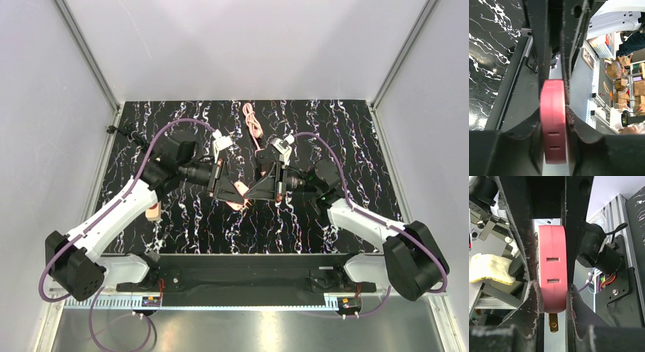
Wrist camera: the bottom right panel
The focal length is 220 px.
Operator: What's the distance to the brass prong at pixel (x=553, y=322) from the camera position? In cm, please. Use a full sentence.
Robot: Relative to the camera, the brass prong at pixel (x=553, y=322) sits at a depth of 13.5 centimetres.
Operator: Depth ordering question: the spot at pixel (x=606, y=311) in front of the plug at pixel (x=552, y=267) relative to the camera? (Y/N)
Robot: N.
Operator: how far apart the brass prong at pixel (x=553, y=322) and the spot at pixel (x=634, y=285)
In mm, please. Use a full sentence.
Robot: Going straight from the brass prong at pixel (x=553, y=322) to the spot at pixel (x=634, y=285) covers 375 millimetres.
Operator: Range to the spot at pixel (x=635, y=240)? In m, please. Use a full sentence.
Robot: The spot at pixel (x=635, y=240) sits 0.551 metres from the camera.
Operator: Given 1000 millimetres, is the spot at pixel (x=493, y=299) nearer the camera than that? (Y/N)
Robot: N.
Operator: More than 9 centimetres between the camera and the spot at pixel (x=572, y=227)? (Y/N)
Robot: Y.
